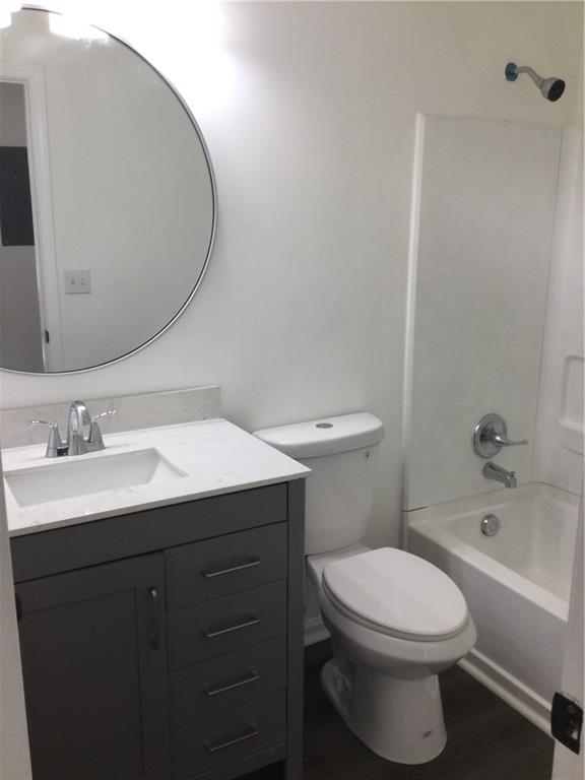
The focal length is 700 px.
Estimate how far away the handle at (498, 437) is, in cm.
263.0
